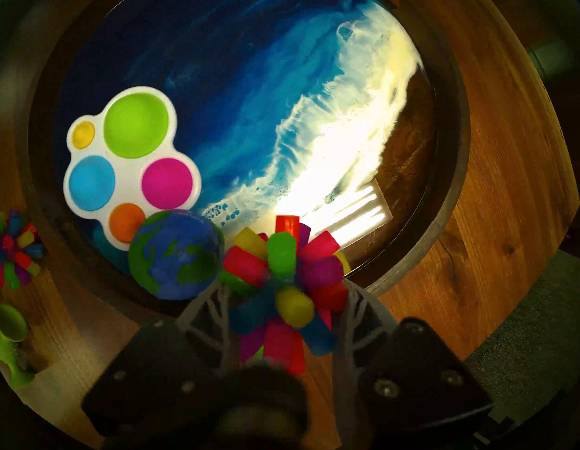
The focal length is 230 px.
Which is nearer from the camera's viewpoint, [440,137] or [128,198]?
[128,198]

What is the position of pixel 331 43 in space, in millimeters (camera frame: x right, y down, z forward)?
(43, -184, 206)

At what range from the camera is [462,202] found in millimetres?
250

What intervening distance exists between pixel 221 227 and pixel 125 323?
0.135m

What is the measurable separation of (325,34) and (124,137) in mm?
216

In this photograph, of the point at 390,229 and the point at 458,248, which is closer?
the point at 390,229

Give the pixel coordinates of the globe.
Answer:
(173, 254)

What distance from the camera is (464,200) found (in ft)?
0.823

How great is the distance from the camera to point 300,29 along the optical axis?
20.1cm

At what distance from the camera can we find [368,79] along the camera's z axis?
212mm

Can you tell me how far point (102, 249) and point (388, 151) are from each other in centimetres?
28.0

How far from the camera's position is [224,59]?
19.1cm

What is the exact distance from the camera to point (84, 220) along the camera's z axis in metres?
0.171

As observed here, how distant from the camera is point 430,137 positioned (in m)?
0.225

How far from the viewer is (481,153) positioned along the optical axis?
0.839ft

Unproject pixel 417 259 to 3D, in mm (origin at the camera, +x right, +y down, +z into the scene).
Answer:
(110, 30, 188)

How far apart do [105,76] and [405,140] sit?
30.5 centimetres

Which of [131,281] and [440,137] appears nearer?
[131,281]

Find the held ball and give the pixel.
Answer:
(281, 288)
